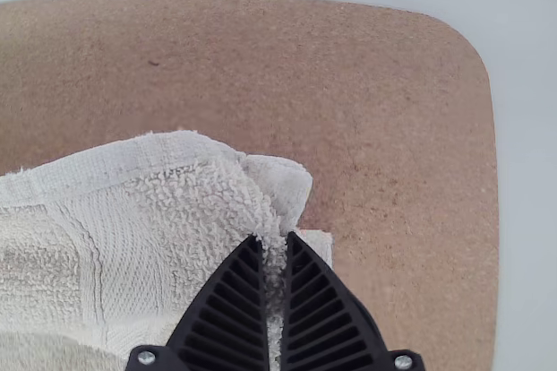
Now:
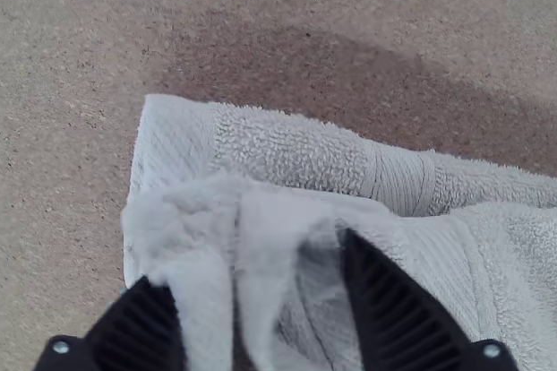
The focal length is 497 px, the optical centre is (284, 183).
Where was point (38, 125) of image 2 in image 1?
out of view
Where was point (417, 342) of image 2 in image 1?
on the gripper
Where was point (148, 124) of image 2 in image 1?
out of view
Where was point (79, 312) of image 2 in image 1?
out of view
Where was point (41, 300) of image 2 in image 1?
out of view
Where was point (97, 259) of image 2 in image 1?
out of view
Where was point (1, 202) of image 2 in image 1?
out of view
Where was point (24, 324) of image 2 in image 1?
out of view
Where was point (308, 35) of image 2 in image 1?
out of view
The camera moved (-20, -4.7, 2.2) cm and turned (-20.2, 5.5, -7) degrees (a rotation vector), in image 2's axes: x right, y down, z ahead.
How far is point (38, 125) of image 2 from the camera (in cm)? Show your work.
In image 1: out of view, so can't triangulate
Depth ≈ 14.7 cm
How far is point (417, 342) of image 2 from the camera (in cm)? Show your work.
In image 1: it moves with the camera, so can't triangulate
Depth ≈ 9.3 cm
